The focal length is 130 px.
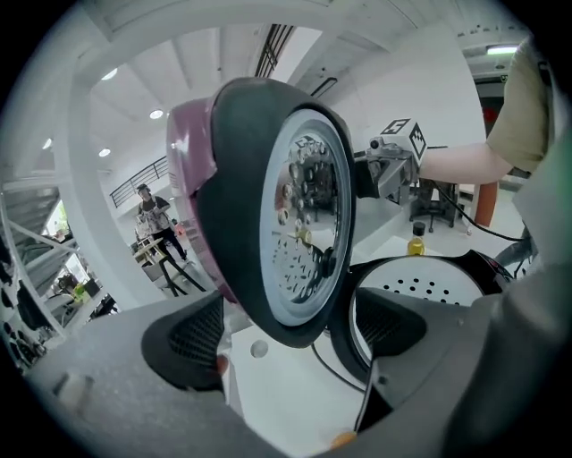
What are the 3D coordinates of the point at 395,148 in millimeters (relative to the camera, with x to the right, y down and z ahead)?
(175, -124, 166)

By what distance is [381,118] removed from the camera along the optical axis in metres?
1.708

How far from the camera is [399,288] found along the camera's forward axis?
20.9 cm

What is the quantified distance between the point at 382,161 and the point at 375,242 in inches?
55.65

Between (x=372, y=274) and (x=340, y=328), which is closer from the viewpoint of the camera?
(x=340, y=328)

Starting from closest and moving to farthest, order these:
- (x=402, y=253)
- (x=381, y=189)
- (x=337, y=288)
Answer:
1. (x=381, y=189)
2. (x=337, y=288)
3. (x=402, y=253)

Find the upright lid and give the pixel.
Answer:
(269,207)

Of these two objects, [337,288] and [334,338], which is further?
[337,288]

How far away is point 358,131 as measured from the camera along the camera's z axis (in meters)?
2.256

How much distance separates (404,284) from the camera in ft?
0.694

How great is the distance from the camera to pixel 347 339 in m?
0.145

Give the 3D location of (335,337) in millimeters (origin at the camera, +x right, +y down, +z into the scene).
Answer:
(70, 164, 157)

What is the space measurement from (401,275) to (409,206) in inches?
84.54

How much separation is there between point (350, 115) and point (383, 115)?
75.9 centimetres

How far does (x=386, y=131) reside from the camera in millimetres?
185

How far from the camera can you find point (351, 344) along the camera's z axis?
0.136 meters

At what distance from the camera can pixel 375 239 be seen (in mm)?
1316

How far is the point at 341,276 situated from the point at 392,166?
0.194 m
